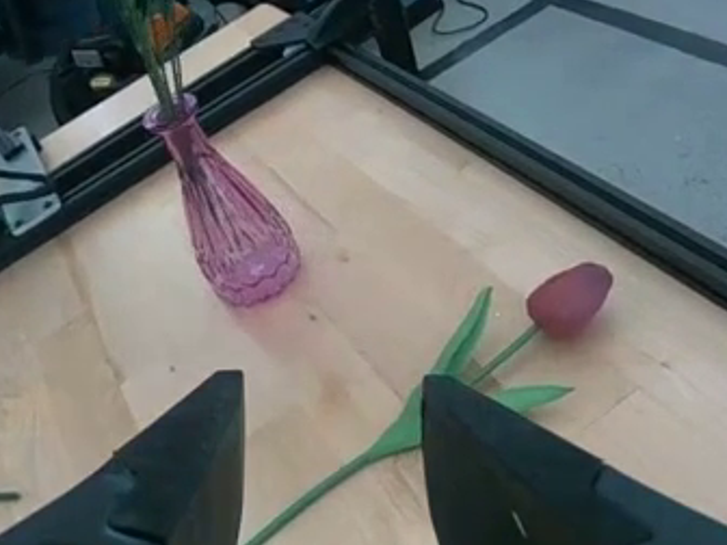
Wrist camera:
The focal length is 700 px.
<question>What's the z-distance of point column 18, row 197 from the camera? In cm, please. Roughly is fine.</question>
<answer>Roughly 61 cm.</answer>
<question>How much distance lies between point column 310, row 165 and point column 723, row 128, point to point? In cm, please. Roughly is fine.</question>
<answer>I get 145 cm.</answer>
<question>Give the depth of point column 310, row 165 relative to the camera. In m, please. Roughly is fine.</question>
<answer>Roughly 0.57 m.</answer>
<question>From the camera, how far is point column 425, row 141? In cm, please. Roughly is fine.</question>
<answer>That's 55 cm.</answer>
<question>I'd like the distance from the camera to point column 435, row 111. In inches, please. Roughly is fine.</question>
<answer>Maybe 22 in.</answer>
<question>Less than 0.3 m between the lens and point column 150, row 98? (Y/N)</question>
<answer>N</answer>
